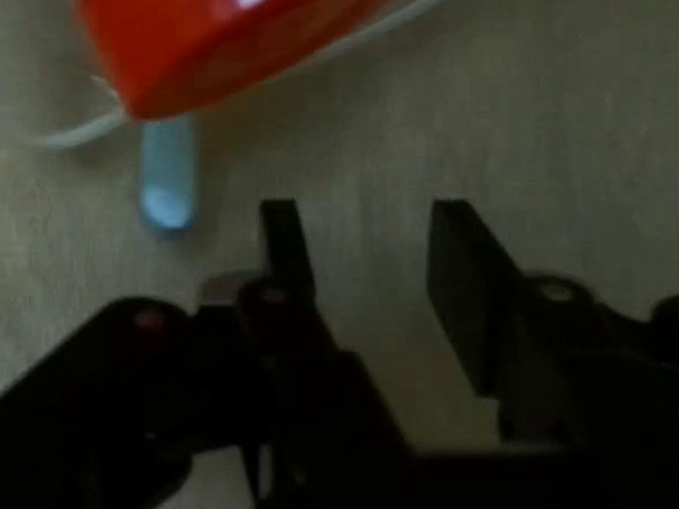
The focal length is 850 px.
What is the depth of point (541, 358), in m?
0.110
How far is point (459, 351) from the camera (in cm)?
15.2
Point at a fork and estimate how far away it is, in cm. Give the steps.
Location: (169, 177)
Edges: (140, 172), (197, 174)
Size in the image = sqrt((197 - 140)^2 + (174 - 172)^2) = 57 px
True size: about 1.5 cm
Distance from the camera = focal length * true size / size in the image = 850 * 1.5 / 57 = 22.4 cm
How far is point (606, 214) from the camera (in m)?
0.216
